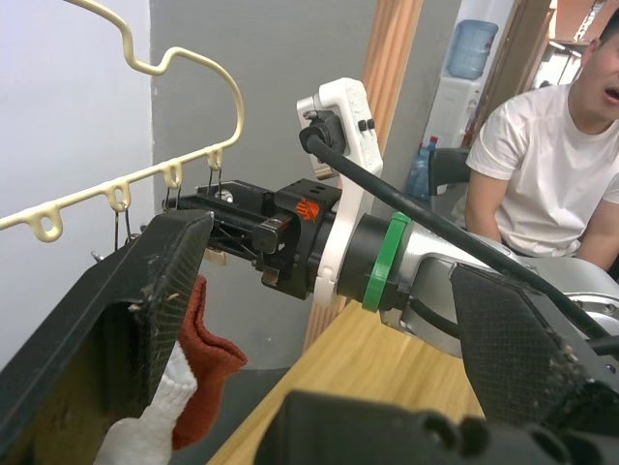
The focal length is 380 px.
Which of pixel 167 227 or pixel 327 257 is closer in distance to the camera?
pixel 167 227

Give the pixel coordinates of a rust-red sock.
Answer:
[209, 353]

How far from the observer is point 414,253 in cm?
18.5

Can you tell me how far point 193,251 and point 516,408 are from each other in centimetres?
7.4

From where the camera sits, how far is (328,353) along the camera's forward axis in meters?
0.47

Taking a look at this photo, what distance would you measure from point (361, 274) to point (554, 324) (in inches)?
4.80

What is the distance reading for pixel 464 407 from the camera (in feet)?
1.28

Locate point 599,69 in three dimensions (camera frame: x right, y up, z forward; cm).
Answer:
(60.2, 33.6, 78.4)

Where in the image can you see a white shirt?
(542, 165)

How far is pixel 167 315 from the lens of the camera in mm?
71

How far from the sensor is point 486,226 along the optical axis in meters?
0.98

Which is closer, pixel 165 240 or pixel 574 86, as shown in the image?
pixel 165 240

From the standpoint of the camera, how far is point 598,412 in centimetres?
6.2

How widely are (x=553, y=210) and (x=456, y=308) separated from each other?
0.99 meters

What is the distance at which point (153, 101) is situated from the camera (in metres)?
0.88

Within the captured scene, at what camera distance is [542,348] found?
70 millimetres

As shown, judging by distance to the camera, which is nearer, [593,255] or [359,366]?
[359,366]

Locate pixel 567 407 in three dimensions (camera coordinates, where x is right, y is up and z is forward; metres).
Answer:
(0.044, -0.030, 0.064)

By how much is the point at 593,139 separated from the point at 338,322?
773 millimetres
